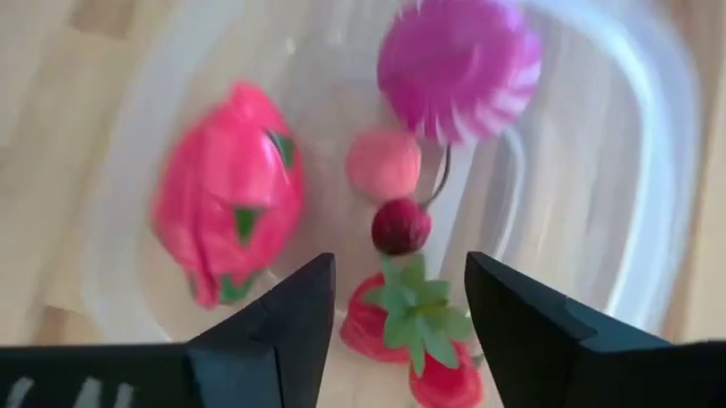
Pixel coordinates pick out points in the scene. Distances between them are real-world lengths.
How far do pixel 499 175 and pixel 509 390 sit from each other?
0.11 meters

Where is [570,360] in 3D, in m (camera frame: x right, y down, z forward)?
(0.034, 0.025, 0.060)

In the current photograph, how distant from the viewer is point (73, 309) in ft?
0.54

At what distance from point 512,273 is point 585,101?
0.13 metres

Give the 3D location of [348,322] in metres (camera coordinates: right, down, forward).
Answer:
(-0.007, 0.047, 0.150)

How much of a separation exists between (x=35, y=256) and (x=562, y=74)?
0.865ft

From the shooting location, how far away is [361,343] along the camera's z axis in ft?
0.48

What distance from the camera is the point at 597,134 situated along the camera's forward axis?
172 millimetres

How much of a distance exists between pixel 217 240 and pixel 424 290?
74 millimetres

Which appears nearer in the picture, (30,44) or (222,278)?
(222,278)

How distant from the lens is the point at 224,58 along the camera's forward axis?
0.18 meters

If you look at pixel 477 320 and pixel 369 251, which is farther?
pixel 369 251

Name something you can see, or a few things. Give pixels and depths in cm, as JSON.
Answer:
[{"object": "small peach-pink ball", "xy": [383, 162], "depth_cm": 14.9}, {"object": "dark red cherry", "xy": [399, 227], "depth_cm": 14.0}]

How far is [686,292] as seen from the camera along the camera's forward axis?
160 millimetres

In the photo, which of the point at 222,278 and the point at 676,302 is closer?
the point at 222,278

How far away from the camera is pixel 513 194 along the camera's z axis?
0.550ft

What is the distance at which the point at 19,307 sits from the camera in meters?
0.17

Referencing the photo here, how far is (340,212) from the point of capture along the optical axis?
170 mm
